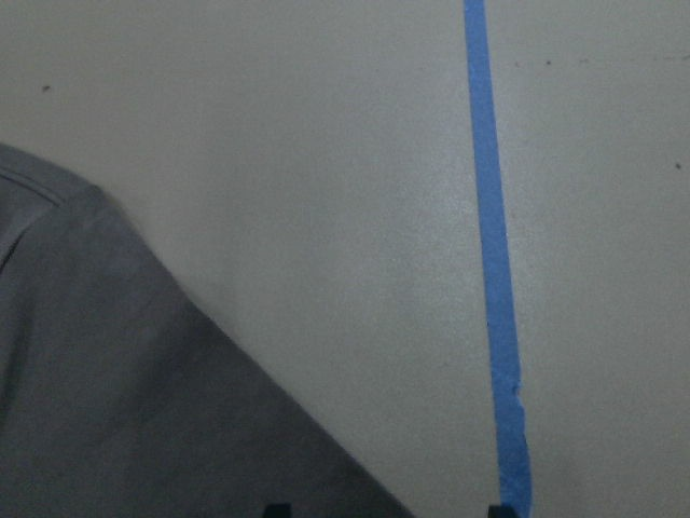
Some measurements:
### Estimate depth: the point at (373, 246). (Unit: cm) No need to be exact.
20 cm

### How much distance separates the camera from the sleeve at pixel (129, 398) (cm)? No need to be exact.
18 cm

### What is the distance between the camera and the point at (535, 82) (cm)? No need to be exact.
23 cm

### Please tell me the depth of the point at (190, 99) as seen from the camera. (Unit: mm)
243 mm

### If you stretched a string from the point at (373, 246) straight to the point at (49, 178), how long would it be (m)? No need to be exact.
0.15 m

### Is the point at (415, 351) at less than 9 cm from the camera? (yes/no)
no

